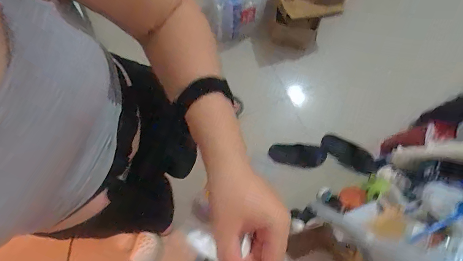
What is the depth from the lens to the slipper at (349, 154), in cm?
144.8
